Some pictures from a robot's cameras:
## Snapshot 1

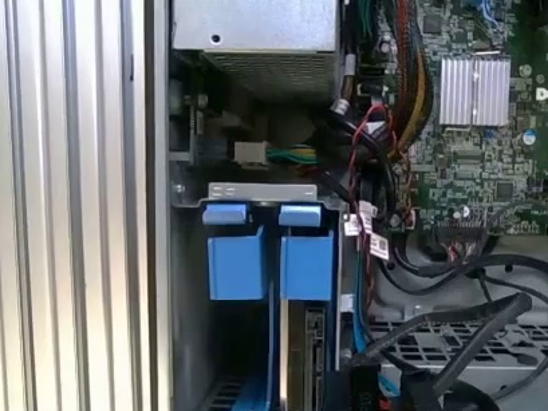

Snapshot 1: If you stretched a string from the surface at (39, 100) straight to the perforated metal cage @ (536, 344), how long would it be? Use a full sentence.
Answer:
Going straight from the surface at (39, 100) to the perforated metal cage @ (536, 344) covers 36.2 cm.
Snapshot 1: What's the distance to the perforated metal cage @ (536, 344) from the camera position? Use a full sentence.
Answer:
From the lens, the perforated metal cage @ (536, 344) is about 29.6 cm away.
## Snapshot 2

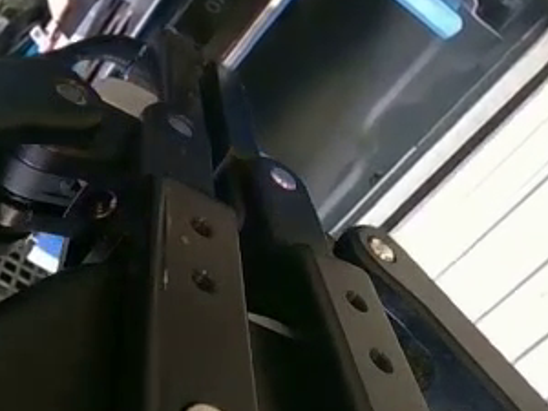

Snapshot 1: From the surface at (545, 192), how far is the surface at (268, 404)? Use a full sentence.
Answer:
The direct distance between the surface at (545, 192) and the surface at (268, 404) works out to 22.2 cm.
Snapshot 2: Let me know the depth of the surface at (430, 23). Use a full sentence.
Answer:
The surface at (430, 23) has a depth from the camera of 15.8 cm.
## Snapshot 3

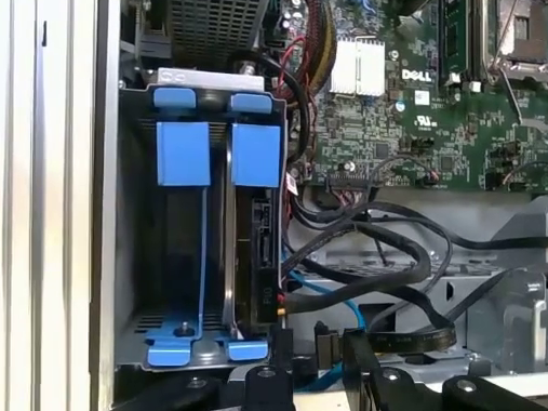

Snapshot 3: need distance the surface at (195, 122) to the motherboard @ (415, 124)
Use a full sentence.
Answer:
The real-world distance between the surface at (195, 122) and the motherboard @ (415, 124) is approximately 22.6 cm.
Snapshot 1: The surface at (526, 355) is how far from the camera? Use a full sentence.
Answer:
Looking through the camera, the surface at (526, 355) is about 27.8 cm away.
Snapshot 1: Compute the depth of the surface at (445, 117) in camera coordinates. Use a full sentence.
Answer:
The distance between the lens and the surface at (445, 117) is 33.1 cm.
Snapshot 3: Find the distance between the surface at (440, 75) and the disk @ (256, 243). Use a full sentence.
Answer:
The surface at (440, 75) and the disk @ (256, 243) sit about 25.1 cm from each other.
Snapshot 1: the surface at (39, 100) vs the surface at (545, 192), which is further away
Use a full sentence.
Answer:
Checking the surface at (39, 100) against the surface at (545, 192), the farther from the camera turns out to be the surface at (39, 100).
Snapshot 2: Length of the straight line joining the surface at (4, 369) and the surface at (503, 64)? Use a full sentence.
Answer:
The real-world distance between the surface at (4, 369) and the surface at (503, 64) is approximately 12.8 cm.
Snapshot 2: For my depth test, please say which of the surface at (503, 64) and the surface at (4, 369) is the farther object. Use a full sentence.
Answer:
Comparing the surface at (4, 369) and the surface at (503, 64), the more distant object is the surface at (503, 64).
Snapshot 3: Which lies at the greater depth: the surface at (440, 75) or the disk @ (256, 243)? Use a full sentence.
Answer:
Comparing how far the surface at (440, 75) and the disk @ (256, 243) are from the camera, the farther is the surface at (440, 75).
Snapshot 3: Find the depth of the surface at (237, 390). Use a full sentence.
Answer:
The surface at (237, 390) has a depth from the camera of 11.2 cm.
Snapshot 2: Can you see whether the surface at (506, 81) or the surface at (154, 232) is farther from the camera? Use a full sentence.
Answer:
Checking the surface at (506, 81) against the surface at (154, 232), the farther from the camera turns out to be the surface at (506, 81).
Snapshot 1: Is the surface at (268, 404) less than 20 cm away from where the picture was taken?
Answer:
No.
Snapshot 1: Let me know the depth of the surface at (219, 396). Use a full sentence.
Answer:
The surface at (219, 396) is at a depth of 28.4 cm.
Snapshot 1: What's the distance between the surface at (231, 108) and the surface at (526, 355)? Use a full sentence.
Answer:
The direct distance between the surface at (231, 108) and the surface at (526, 355) works out to 20.6 cm.
